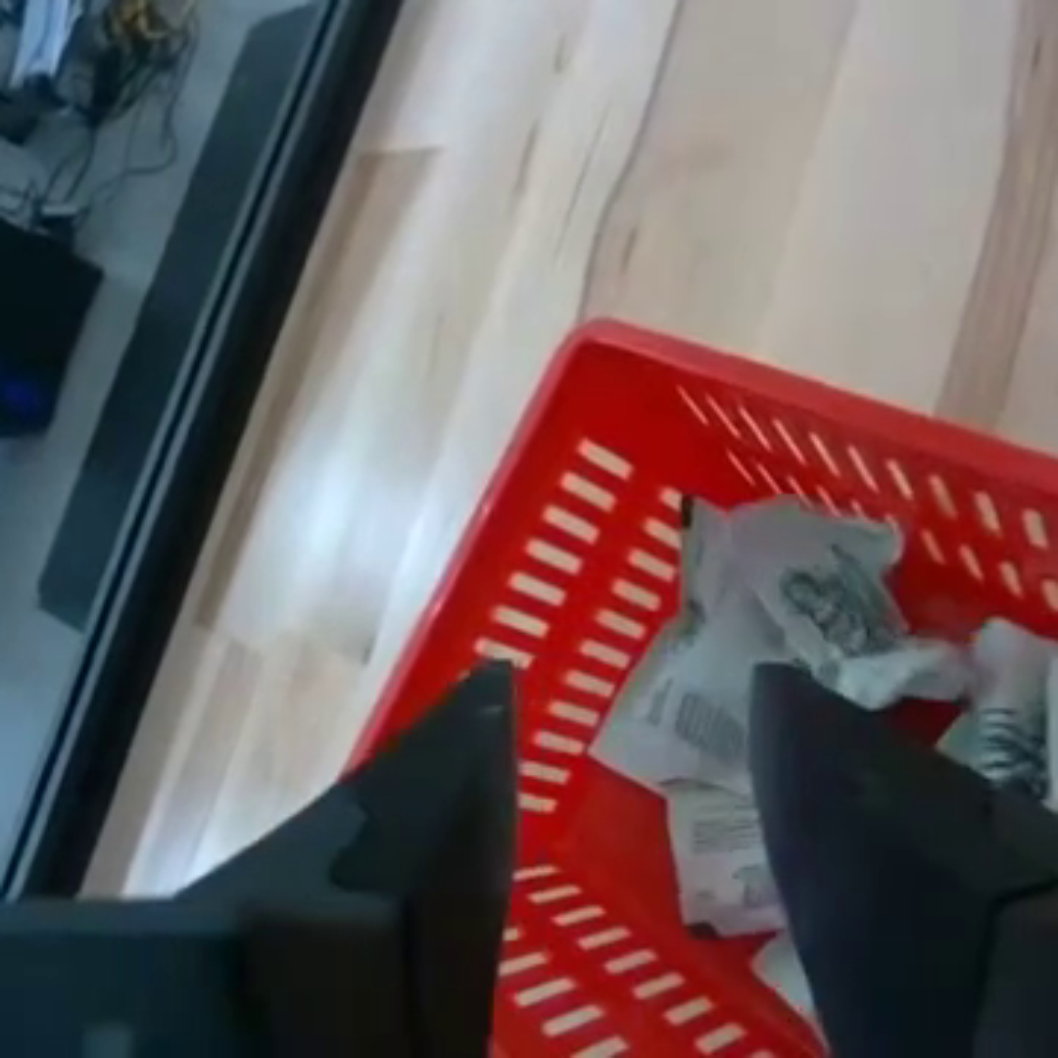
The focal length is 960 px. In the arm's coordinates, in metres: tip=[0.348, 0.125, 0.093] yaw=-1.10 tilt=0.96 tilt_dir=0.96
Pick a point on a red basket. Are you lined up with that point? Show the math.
Red basket: pixel (571, 530)
Where the gripper would land if lowered vertically: (866, 811)
Gap right in the picture ≈ -0.037 m
Gap up in the picture ≈ 0.051 m
Picture right, in the arm's axes = (cos(yaw), sin(yaw)) = (cos(-1.10), sin(-1.10)) = (0.454, -0.891)
Picture up, in the arm's axes = (-sin(yaw), cos(yaw)) = (0.891, 0.454)
Move = gap right * picture right + gap up * picture up = -0.037 * (0.454, -0.891) + 0.051 * (0.891, 0.454) = (0.029, 0.056) m
Target = tip + move = (0.348, 0.125) + (0.029, 0.056) = (0.377, 0.181) m
Distance to move = sqrt(0.029^2 + 0.056^2) = 0.063 m
Lined up (within 0.02 m)? 0.063 >= 0.02, so no
